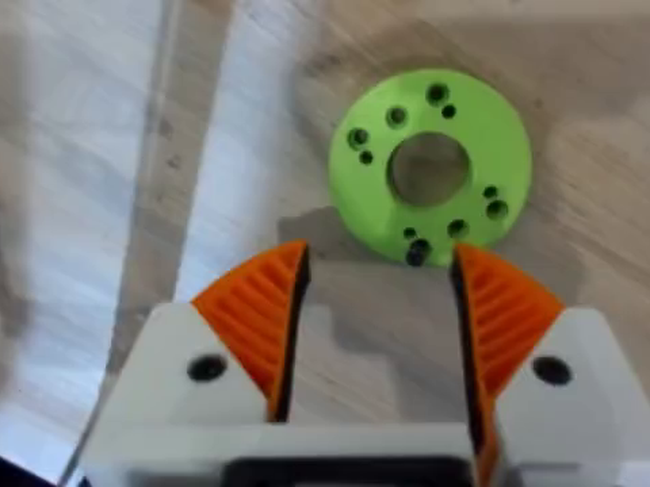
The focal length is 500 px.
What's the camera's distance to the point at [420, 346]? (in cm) Approximately 25.3 cm
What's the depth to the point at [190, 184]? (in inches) Approximately 9.5 in
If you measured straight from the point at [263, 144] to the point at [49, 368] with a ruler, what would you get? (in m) Approximately 0.182 m
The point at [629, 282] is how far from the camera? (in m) Approximately 0.224 m
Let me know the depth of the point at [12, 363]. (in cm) Approximately 29.4 cm
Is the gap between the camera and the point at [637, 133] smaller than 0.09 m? No
